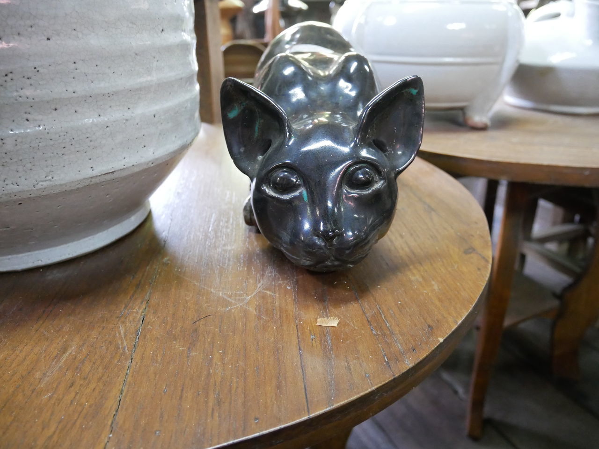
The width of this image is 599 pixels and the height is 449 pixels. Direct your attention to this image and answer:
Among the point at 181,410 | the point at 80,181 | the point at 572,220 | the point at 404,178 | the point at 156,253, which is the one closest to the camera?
the point at 181,410

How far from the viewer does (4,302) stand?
351 millimetres

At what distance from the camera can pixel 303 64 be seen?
0.44m

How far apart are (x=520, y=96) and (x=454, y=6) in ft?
1.20

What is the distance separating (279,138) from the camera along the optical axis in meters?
0.37

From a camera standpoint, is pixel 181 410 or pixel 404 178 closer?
pixel 181 410

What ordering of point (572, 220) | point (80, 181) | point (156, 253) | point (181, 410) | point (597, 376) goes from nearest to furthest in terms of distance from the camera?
point (181, 410), point (80, 181), point (156, 253), point (597, 376), point (572, 220)

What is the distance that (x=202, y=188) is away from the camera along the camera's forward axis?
57 cm

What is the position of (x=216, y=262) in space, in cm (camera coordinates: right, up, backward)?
(-8, -4, -41)

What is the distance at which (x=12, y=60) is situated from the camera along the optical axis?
0.89 ft

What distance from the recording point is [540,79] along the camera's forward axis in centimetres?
82

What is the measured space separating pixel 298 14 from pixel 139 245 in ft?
4.90

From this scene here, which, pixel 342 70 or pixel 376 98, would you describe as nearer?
pixel 376 98

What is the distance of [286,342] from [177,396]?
83 mm

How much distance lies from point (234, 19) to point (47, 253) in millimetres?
1952

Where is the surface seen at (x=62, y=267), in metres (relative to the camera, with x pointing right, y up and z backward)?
(-0.22, -0.04, -0.40)

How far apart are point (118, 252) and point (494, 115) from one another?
2.45 feet

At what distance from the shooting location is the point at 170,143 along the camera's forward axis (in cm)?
37

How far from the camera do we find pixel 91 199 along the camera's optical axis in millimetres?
350

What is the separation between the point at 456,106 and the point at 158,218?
531mm

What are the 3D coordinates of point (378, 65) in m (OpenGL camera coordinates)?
(0.12, 0.25, -0.69)

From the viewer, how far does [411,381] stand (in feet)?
0.96

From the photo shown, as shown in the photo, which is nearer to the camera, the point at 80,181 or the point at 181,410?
the point at 181,410
